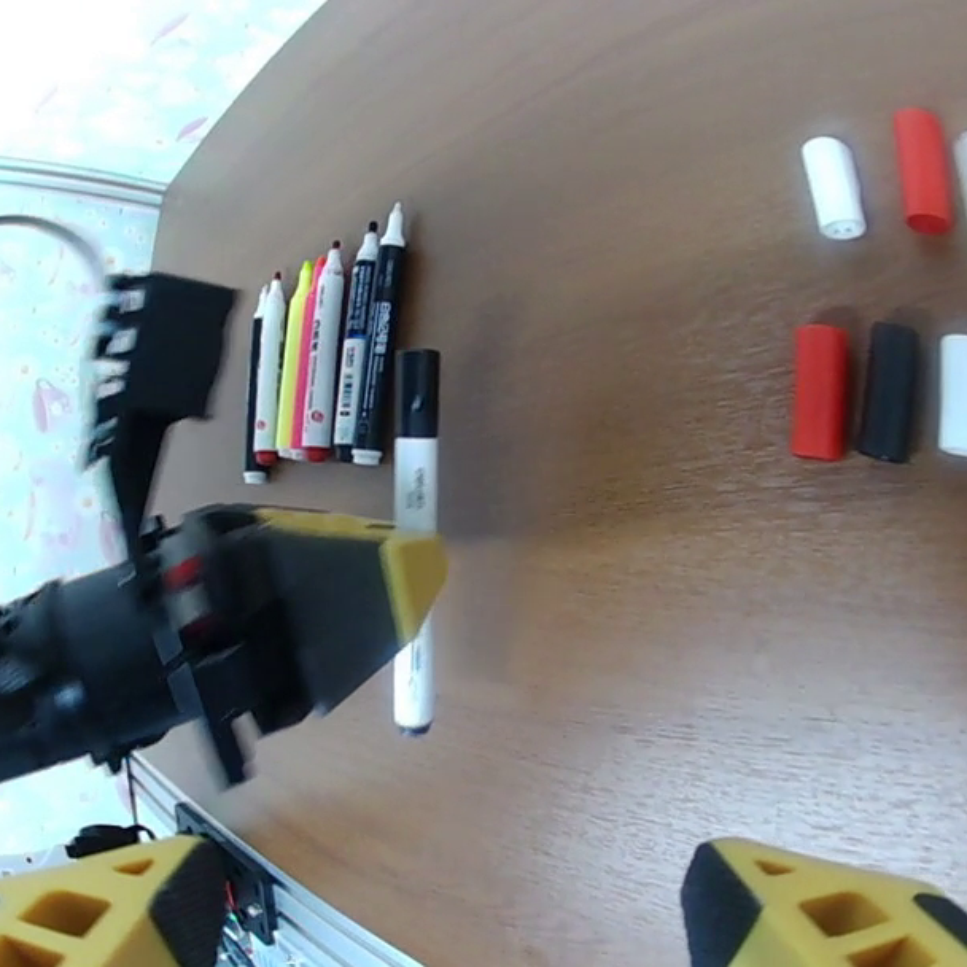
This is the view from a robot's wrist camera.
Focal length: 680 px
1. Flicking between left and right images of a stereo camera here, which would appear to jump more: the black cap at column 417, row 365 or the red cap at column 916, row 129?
the red cap
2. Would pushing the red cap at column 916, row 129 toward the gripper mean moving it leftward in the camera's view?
yes
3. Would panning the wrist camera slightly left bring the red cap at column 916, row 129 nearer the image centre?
no
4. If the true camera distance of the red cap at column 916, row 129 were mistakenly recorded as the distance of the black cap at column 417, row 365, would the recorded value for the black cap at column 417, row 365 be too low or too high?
too low
